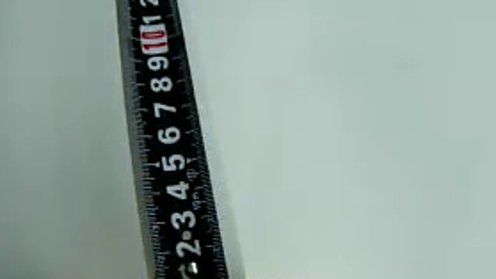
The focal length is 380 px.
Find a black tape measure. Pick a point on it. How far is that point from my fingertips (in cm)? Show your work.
Where the fingertips would meet: pixel (209, 272), depth ~ 12.5 cm
Black tape measure: pixel (169, 160), depth ~ 12.2 cm
Ahead = object depth - fingertip depth = 12.2 - 12.5 = -0.3 cm
Right of the fingertips ~ -1.4 cm
Down from the fingertips ~ -4.2 cm
Total distance = sqrt(ahead**2 + right**2 + down**2) = sqrt((-0.3)**2 + (-1.4)**2 + (-4.2)**2) = 4.4 cm
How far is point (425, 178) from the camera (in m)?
0.139
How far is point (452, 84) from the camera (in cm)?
15.3
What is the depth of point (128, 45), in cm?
14.1
